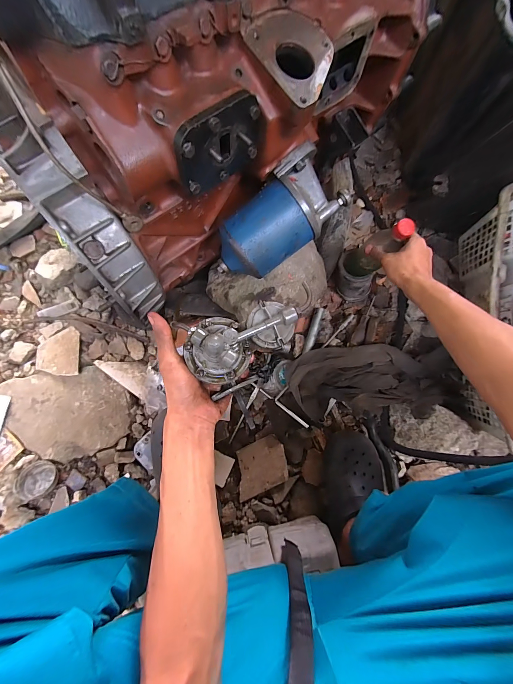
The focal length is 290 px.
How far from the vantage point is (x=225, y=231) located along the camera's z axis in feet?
1.453

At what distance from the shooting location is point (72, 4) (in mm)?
229

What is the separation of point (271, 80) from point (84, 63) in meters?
0.187

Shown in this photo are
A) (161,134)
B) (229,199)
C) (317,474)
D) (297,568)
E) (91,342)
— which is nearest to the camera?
(161,134)

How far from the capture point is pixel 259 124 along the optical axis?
35.3 centimetres

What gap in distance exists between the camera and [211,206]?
1.602 feet

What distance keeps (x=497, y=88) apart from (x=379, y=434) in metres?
0.685

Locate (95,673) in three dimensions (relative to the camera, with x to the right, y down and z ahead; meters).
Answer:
(-0.133, 0.273, 0.238)

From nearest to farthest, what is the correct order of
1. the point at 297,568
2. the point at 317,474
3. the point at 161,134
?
the point at 161,134 < the point at 297,568 < the point at 317,474

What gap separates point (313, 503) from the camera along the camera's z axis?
1.992ft

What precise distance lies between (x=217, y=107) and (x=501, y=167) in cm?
50.6

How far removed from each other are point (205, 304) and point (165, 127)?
1.196 ft

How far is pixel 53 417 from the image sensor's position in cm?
65.4

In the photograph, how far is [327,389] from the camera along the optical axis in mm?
658

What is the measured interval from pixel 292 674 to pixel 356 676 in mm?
60

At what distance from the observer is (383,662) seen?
272mm

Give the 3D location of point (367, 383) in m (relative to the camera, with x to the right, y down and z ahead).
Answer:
(0.244, 0.092, 0.636)

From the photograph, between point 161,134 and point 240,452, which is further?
point 240,452

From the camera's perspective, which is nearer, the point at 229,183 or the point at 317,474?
the point at 229,183

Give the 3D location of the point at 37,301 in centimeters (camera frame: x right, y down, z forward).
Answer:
(-56.7, -10.6, 74.7)

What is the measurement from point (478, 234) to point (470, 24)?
368 mm

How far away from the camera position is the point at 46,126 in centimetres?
31.0
